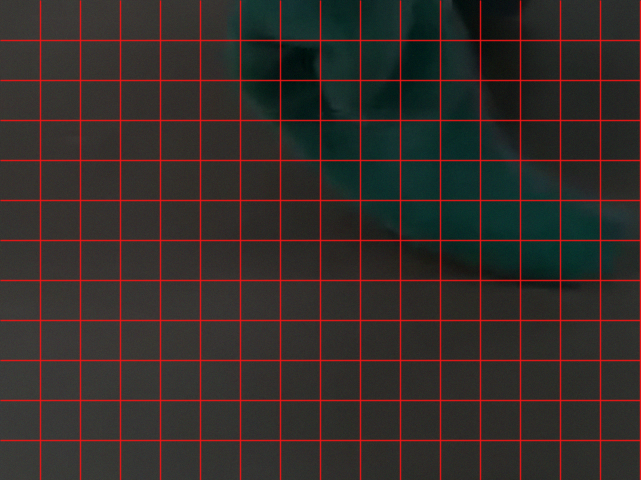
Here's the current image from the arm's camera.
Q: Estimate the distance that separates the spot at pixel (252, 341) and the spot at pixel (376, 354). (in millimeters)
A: 39 millimetres
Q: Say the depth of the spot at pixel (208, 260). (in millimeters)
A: 262 millimetres
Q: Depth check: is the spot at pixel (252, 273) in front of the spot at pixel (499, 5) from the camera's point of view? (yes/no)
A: yes
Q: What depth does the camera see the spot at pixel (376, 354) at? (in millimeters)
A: 239 millimetres
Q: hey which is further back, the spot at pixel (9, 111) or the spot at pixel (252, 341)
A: the spot at pixel (9, 111)
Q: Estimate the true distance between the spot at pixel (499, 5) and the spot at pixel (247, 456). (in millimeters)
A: 191 millimetres
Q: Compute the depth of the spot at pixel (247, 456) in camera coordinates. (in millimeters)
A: 230 millimetres
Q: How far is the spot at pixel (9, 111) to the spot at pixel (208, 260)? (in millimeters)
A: 118 millimetres
